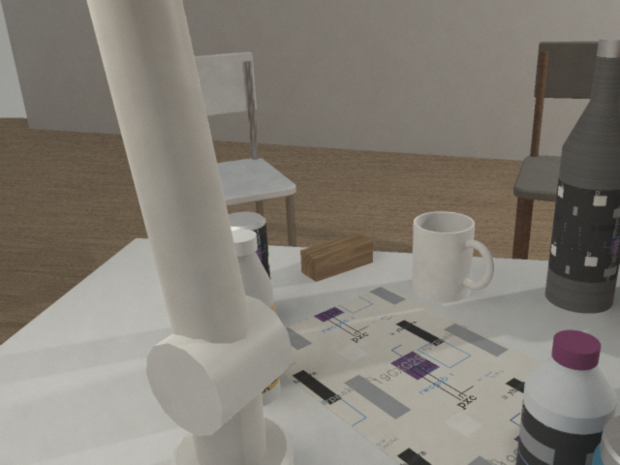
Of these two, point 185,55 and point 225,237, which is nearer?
point 185,55

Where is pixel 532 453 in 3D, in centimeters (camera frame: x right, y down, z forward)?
(15.9, 15.9, 43.0)

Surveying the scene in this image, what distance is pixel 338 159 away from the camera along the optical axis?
3.922m

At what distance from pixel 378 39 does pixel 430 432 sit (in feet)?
11.698

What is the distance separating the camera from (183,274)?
0.386 metres

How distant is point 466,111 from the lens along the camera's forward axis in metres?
3.733

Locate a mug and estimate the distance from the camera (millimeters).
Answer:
(447, 257), 709 millimeters

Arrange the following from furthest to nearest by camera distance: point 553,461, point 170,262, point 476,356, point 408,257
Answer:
point 408,257 > point 476,356 > point 553,461 > point 170,262

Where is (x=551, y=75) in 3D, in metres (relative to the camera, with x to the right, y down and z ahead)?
(0.817, -0.532, 2.024)

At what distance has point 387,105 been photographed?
3922 millimetres

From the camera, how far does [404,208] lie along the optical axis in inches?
118.72

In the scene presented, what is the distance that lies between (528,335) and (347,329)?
0.652 ft

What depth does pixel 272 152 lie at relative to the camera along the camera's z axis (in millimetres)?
4159

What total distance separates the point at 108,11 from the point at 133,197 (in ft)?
10.414

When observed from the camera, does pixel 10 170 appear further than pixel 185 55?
Yes

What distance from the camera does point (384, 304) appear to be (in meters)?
0.734

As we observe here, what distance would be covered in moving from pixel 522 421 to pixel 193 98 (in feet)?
1.065

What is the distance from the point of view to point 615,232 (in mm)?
657
